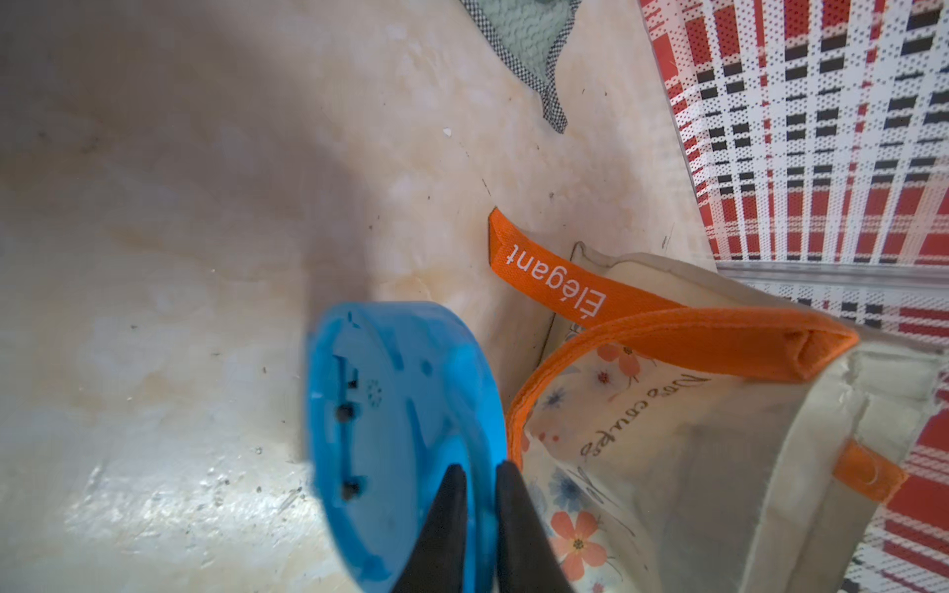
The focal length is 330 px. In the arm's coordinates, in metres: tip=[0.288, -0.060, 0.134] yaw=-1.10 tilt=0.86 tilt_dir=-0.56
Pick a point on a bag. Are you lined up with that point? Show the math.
Bag: pixel (716, 421)
Going straight down, the gripper lands at: (329, 386)
Gap right in the picture ≈ 0.119 m
Gap up in the picture ≈ -0.009 m
Picture right, in the arm's axes = (cos(yaw), sin(yaw)) = (cos(-1.10), sin(-1.10)) = (0.454, -0.891)
Picture up, in the arm's axes = (-sin(yaw), cos(yaw)) = (0.891, 0.454)
Move = gap right × picture right + gap up × picture up = 0.119 × (0.454, -0.891) + (-0.009) × (0.891, 0.454) = (0.046, -0.110) m
Target = tip + move = (0.288, -0.060) + (0.046, -0.110) = (0.334, -0.170) m
Distance to move = √(0.046² + (-0.110)²) = 0.119 m
Lined up (within 0.02 m)? 0.119 ≥ 0.02, so no
